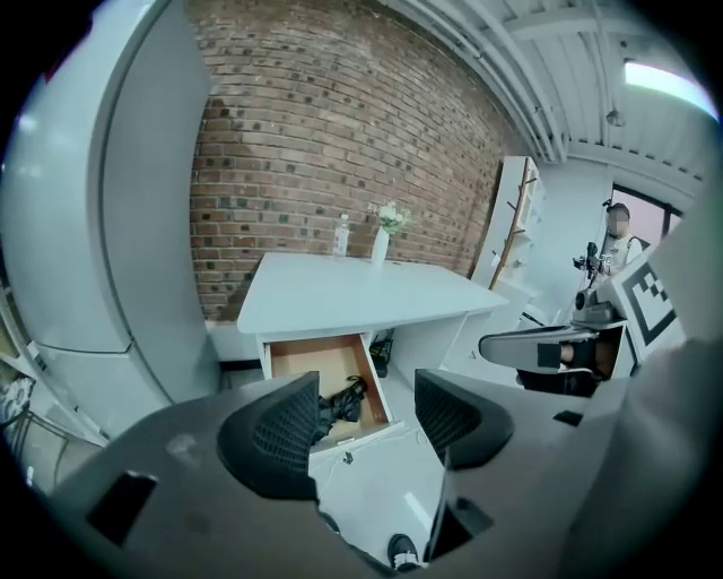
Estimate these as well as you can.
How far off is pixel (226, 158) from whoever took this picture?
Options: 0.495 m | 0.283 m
0.495 m
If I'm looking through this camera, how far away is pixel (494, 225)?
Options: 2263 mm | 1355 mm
1355 mm
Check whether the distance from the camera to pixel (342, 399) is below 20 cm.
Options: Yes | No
No
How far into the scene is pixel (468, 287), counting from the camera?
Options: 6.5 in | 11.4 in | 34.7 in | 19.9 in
34.7 in
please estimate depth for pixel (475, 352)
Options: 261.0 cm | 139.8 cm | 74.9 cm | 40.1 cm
139.8 cm
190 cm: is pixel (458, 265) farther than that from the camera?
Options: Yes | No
No
